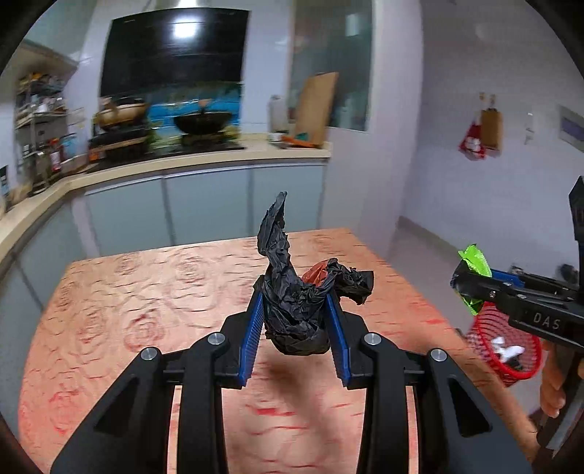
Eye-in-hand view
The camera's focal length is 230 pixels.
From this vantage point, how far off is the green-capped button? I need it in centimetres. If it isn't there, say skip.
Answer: skip
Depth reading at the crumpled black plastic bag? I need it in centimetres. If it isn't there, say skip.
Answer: 10.7 centimetres
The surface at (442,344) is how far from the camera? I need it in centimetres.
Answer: 23.9 centimetres
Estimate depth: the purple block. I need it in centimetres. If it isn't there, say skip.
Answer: skip
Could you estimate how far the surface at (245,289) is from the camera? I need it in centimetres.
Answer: 32.3 centimetres
